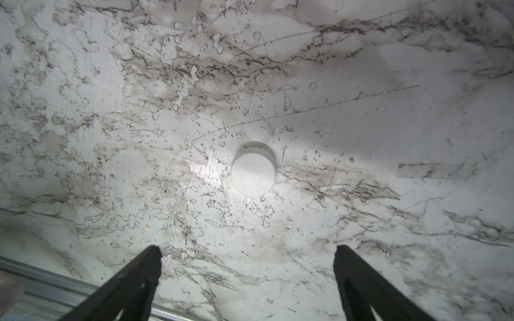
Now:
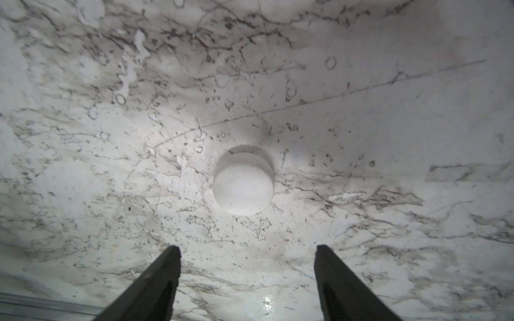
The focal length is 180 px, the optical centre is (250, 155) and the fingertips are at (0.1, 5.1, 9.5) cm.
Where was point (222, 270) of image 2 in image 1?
[232, 257]
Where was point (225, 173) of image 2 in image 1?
[240, 159]
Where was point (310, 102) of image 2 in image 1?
[301, 111]
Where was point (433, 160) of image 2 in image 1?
[399, 159]
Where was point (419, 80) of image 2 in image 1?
[375, 97]
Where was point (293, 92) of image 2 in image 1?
[288, 104]
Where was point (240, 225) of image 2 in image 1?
[249, 211]
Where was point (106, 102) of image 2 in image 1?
[166, 109]
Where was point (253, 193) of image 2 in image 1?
[260, 177]
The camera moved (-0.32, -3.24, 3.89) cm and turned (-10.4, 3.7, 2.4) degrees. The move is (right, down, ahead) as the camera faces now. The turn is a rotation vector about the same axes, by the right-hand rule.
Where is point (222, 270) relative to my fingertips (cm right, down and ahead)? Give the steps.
In image 1: (232, 257)
Lens distortion: small
With the camera's turn undone = (232, 257) rotated by (10.4, -3.7, -2.4) degrees = (225, 219)
Parallax in y = 219 - 270 = -51 px
Pixels from centre = 219 - 155 = 64 px
Depth = (focal length * move down - pixels from centre * move ahead) / parallax = (180 * (-3.24) - 64 * 3.89) / (-51) = (-583.2 - 248.96) / (-51) = -832.16 / (-51) = 16.3 cm
Right of the camera ~ -2.5 cm
Down from the camera ~ 9.7 cm
Offset = (right, down, depth) - fingertips = (-2.5, 9.7, 16.3) - (0.1, 5.1, 9.5) = (-2.6, 4.6, 6.8) cm
Between the fingers? no
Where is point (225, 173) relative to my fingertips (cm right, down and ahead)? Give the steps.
In image 1: (240, 159)
Lens distortion: small
With the camera's turn undone = (240, 159) rotated by (10.4, -3.7, -2.4) degrees = (228, 127)
Parallax in y = 127 - 173 = -46 px
Pixels from centre = 127 - 155 = -28 px
Depth = (focal length * move down - pixels from centre * move ahead) / parallax = (180 * (-3.24) - (-28) * 3.89) / (-46) = (-583.2 - (-108.92)) / (-46) = -474.28 / (-46) = 10.3 cm
Right of the camera = (x - centre x) * depth / focal length = (225 - 250) * 10.3 / 180 = -1.4 cm
Down from the camera = (y - centre y) * depth / focal length = (173 - 155) * 10.3 / 180 = 1.0 cm
Offset = (right, down, depth) - fingertips = (-1.4, 1.0, 10.3) - (0.1, 5.1, 9.5) = (-1.5, -4.1, 0.8) cm
Between the fingers? no
